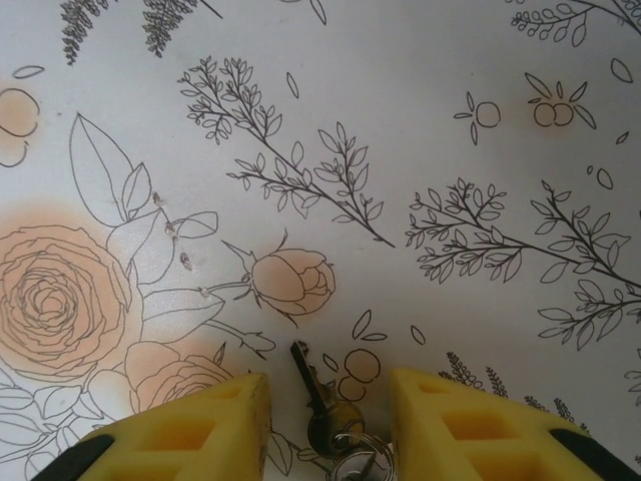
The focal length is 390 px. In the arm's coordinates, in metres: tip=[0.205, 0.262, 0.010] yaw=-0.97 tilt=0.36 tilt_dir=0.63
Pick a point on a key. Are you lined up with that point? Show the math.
Key: at (318, 389)
Where the gripper would land: (328, 389)
Gap right in the image: about -0.002 m
Gap up in the image: about 0.002 m
Image right, in the arm's axes = (cos(yaw), sin(yaw)) = (cos(-0.97), sin(-0.97)) = (0.565, -0.825)
Image up, in the arm's axes = (-sin(yaw), cos(yaw)) = (0.825, 0.565)
Move = gap right * image right + gap up * image up = -0.002 * (0.565, -0.825) + 0.002 * (0.825, 0.565) = (0.001, 0.003) m
Target = tip + move = (0.205, 0.262) + (0.001, 0.003) = (0.206, 0.265) m
Length of the move = sqrt(0.001^2 + 0.003^2) = 0.003 m
Lined up (within 0.02 m)? 0.003 < 0.02, so yes
